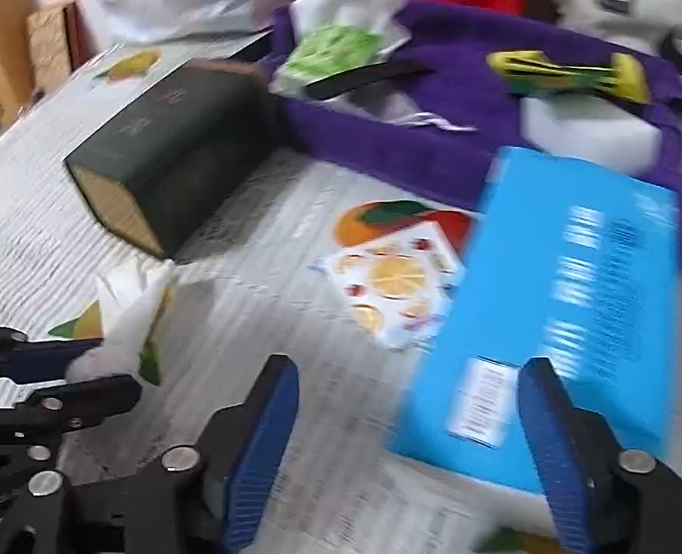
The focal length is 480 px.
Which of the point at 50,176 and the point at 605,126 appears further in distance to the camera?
the point at 50,176

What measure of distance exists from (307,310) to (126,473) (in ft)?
0.394

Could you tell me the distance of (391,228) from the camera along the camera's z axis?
0.264 m

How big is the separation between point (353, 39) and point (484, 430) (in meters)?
0.302

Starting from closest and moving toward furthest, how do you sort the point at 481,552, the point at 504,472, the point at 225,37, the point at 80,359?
the point at 504,472 → the point at 481,552 → the point at 80,359 → the point at 225,37

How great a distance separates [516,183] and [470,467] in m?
0.123

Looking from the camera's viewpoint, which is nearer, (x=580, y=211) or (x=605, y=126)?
(x=580, y=211)

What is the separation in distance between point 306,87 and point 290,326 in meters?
0.159

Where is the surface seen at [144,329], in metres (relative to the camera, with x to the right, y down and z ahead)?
(-0.097, 0.027, 0.223)

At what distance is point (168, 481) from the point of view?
75 millimetres

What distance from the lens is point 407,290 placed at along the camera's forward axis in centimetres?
23.4

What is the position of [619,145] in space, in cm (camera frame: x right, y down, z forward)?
(15.1, -7.1, 22.3)

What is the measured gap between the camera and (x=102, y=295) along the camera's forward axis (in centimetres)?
24.6

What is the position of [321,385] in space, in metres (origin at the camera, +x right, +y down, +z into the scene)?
(-0.009, 0.048, 0.211)

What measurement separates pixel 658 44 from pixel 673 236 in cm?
24.4

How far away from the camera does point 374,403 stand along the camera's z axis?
20.3 cm

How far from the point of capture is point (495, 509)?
0.467ft

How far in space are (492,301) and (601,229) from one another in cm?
5.7

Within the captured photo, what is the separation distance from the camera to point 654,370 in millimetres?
131

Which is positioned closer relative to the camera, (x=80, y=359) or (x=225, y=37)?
(x=80, y=359)

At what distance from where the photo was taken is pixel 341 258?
25.6 centimetres

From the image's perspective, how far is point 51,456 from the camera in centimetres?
13.6

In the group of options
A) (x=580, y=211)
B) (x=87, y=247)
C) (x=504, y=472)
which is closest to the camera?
(x=504, y=472)
